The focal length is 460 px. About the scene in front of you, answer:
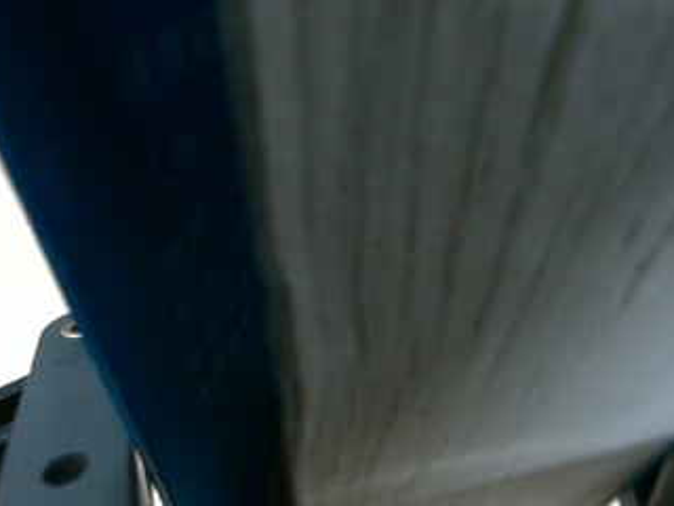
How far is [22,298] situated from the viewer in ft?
0.686

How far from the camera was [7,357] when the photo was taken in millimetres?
186

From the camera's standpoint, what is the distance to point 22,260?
22.8cm

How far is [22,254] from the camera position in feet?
0.758
